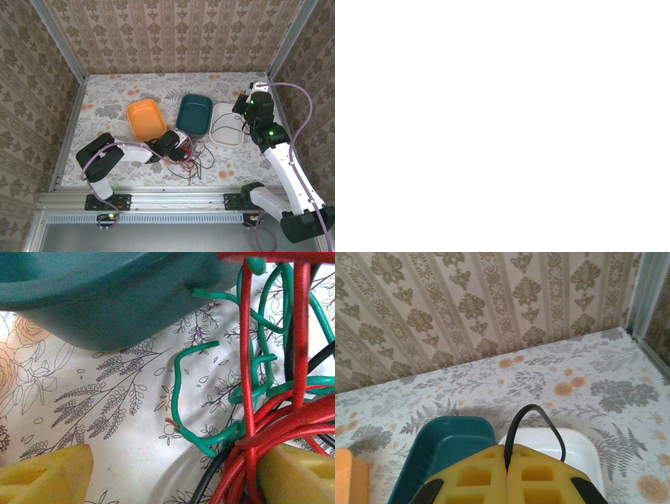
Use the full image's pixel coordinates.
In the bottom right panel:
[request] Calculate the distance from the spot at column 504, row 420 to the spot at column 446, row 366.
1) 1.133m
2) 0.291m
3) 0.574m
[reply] 2)
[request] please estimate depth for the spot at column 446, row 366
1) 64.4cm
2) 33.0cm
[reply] 1)
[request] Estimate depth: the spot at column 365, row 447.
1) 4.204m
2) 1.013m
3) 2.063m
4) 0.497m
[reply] 4)
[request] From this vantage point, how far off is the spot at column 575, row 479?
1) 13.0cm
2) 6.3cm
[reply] 2)
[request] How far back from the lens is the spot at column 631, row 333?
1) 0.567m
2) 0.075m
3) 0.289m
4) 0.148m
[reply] 1)
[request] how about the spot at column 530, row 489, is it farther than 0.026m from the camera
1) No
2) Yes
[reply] 2)
